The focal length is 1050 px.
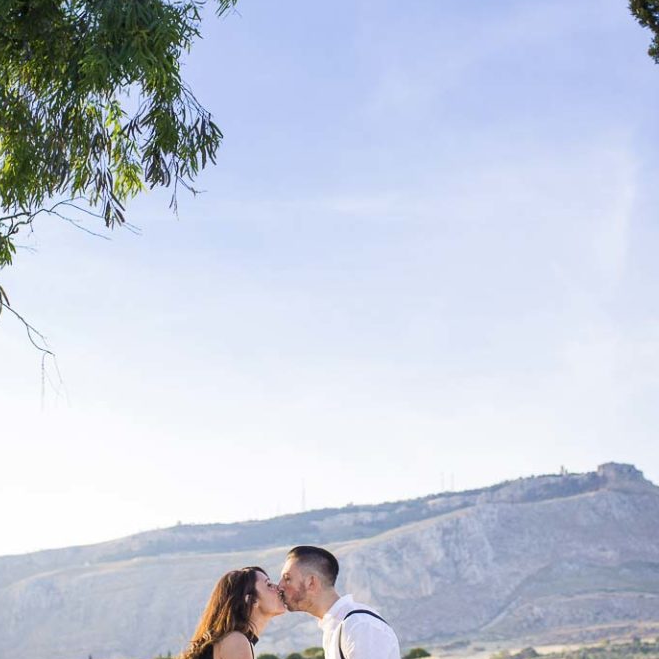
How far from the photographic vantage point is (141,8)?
570 cm

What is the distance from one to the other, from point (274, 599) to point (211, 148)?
367 centimetres

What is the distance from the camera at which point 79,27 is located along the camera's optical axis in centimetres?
577

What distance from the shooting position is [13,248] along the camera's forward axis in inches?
236

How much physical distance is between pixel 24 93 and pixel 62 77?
29cm

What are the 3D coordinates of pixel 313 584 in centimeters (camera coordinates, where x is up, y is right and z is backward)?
(-84, -5, -344)

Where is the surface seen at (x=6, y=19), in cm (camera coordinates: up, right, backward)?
(167, -174, -562)

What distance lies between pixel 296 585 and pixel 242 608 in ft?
0.71

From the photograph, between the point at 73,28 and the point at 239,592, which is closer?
the point at 239,592

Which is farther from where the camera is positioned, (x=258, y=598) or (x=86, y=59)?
(x=86, y=59)

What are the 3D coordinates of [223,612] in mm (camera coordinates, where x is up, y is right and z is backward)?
(-895, -335, -3314)

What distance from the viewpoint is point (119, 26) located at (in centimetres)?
562

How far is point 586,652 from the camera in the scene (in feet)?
234

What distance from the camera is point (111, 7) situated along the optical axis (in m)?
5.63

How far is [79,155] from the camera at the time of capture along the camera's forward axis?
245 inches

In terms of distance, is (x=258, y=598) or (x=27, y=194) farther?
(x=27, y=194)

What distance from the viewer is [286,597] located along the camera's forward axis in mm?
3456

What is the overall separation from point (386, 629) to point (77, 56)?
148 inches

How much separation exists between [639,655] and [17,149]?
6936 cm

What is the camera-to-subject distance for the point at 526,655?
251ft

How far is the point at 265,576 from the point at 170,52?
3546 mm
